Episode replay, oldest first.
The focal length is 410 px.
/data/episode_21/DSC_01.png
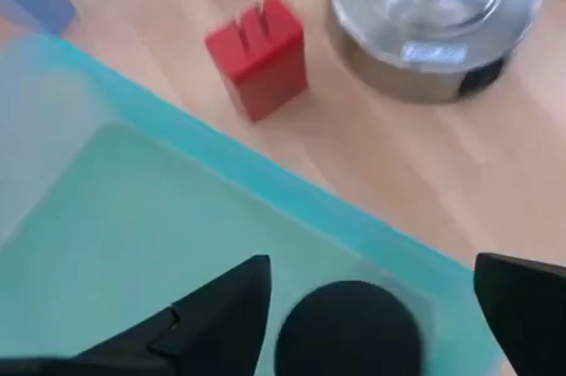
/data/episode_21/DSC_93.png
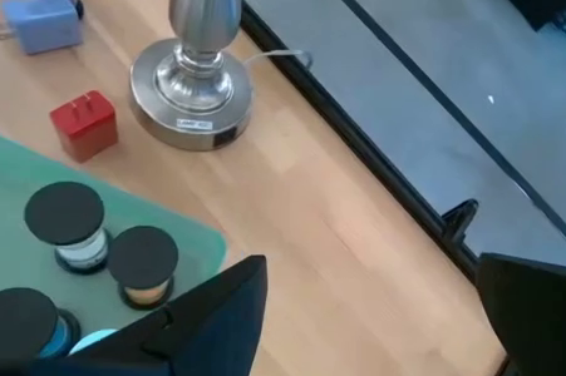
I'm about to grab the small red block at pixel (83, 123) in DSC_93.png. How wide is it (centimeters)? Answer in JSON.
{"value_cm": 5.3}

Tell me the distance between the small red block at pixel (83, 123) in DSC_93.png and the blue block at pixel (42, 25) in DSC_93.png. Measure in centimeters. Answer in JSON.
{"value_cm": 12.5}

